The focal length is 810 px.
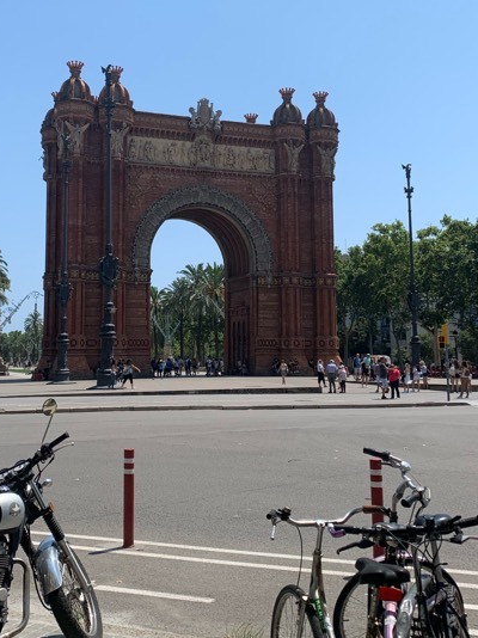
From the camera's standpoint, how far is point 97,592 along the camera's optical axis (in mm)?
6671

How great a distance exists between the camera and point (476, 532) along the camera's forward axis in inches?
346

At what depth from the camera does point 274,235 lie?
5430 centimetres

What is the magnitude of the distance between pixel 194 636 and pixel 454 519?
2.78m

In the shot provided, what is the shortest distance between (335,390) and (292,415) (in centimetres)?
1490

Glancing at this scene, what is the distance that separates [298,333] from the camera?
2090 inches

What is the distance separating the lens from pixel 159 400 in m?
29.3

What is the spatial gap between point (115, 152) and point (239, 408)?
27317 mm

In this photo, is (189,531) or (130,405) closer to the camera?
(189,531)

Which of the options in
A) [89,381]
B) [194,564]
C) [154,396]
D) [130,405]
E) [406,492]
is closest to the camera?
[406,492]

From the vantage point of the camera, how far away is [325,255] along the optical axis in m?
54.9

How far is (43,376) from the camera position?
47.7 meters

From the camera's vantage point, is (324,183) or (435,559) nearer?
(435,559)

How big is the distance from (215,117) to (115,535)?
46707mm

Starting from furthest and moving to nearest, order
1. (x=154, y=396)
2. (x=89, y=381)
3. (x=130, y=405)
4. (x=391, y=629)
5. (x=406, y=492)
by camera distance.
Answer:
(x=89, y=381) > (x=154, y=396) > (x=130, y=405) > (x=406, y=492) > (x=391, y=629)

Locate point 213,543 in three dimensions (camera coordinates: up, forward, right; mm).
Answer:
(-2204, 8225, -262)

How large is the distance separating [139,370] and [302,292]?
12.6 meters

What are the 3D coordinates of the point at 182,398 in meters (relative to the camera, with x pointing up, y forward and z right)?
(-2.97, 30.83, -2.16)

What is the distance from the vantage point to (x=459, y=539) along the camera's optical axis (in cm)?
356

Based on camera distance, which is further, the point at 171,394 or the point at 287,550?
the point at 171,394

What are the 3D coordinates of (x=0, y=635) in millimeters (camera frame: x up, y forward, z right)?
(-1775, 4676, -1350)

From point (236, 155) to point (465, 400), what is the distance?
27062 millimetres

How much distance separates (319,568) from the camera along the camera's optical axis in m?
3.71
